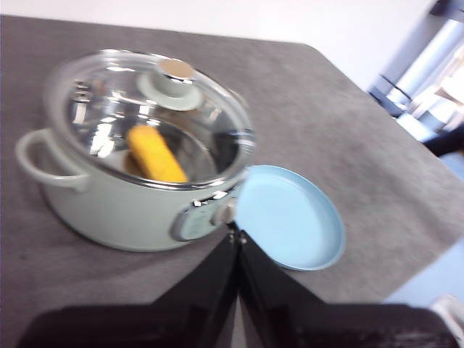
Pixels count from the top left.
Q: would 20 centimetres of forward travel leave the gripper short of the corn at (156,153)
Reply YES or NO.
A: YES
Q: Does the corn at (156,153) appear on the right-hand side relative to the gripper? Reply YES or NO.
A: NO
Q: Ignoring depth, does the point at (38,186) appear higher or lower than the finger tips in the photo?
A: higher
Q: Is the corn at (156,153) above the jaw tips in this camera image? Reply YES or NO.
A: YES
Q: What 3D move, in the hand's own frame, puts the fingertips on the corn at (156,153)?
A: 10.2 centimetres left, 4.9 centimetres down, 28.4 centimetres forward
